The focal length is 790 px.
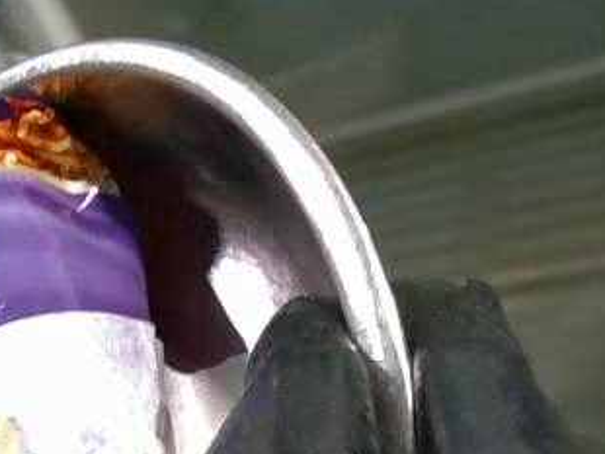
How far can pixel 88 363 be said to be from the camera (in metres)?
0.107

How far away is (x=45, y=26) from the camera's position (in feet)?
1.429

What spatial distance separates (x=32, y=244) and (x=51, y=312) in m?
0.013

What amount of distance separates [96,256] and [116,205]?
13mm

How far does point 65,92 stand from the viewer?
0.447ft

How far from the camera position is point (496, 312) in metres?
0.081

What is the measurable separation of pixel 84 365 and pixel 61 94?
0.172ft

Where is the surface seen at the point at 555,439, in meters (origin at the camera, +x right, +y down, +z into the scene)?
(0.021, 0.017, 0.063)

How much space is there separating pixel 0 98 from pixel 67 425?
0.207 ft

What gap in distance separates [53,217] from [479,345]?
76mm

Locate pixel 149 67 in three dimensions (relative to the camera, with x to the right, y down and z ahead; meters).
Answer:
(-0.024, -0.025, 0.124)

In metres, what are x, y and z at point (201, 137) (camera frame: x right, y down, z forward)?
(-0.016, -0.014, 0.130)

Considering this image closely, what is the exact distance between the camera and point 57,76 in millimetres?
135

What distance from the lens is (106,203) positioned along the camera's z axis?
0.430 feet

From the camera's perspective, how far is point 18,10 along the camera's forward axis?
425 mm

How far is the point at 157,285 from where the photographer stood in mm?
143

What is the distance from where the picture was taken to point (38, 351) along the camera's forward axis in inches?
4.28

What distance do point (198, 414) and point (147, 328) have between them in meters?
0.024
